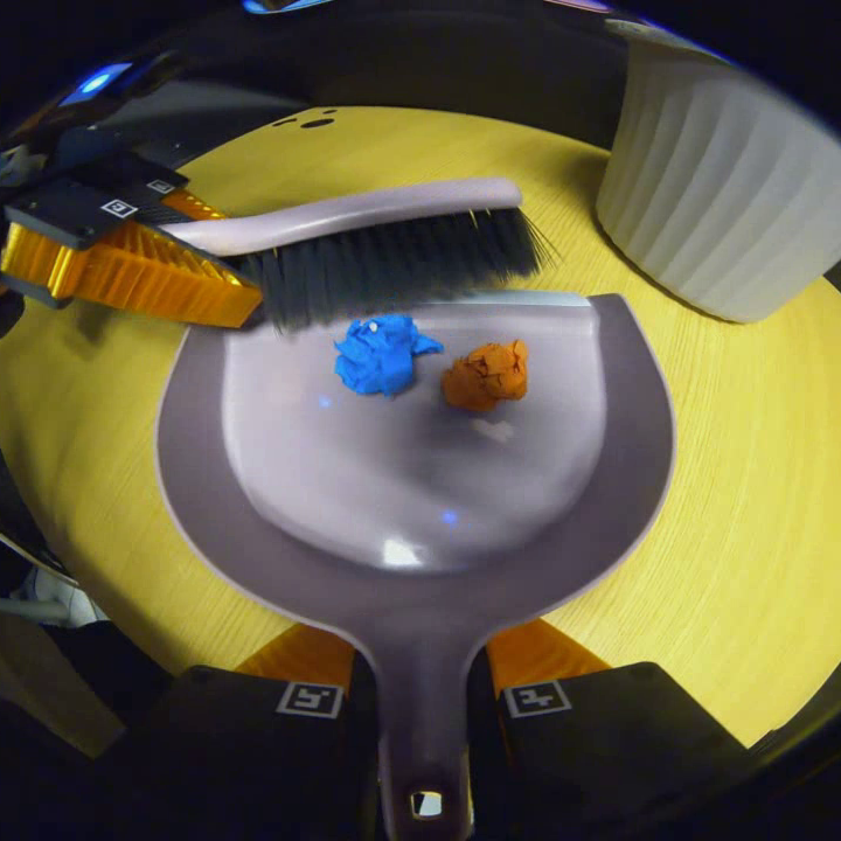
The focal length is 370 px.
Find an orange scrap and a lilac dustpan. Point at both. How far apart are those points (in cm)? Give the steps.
Orange scrap: pixel (482, 381), depth ~ 15.7 cm
Lilac dustpan: pixel (409, 518), depth ~ 15.3 cm
Difference in the image plane ~ 7.3 cm
Depth difference = 15.7 - 15.3 = 0.4 cm
Distance = sqrt(difference in the image plane**2 + depth difference**2) = sqrt(7.3**2 + 0.4**2) = 7.3 cm
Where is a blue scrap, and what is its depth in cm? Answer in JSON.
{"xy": [379, 348], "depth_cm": 16.4}
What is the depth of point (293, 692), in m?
0.064
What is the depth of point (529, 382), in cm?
16.7
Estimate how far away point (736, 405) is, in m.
0.170
